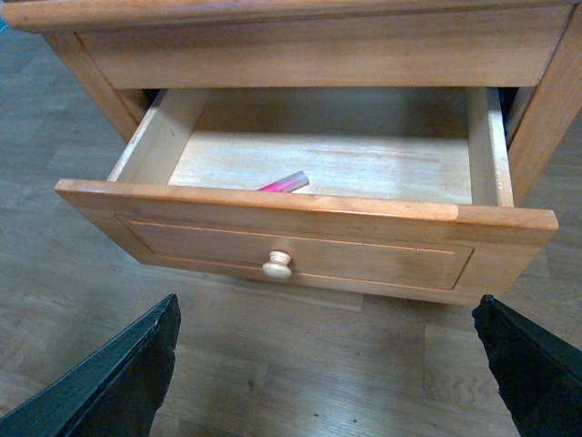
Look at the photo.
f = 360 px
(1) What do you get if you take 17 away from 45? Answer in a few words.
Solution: You get 28.
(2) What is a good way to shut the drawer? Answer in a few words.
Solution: Push its front gently inward.
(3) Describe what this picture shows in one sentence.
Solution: An open wooden drawer with a small pink and grey object inside sits above a wood-look floor, with two dark gripper fingers at the bottom of the view.
(4) I'm wondering how far the pink marker at pixel (283, 183) is from the drawer at pixel (300, 251).
Solution: ~10.9 centimeters
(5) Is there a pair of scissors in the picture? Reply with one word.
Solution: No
(6) does the camera sit more than 23 centimeters from the drawer at pixel (300, 251)
Solution: yes
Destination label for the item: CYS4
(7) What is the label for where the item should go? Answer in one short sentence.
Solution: The item should go to CYS4.
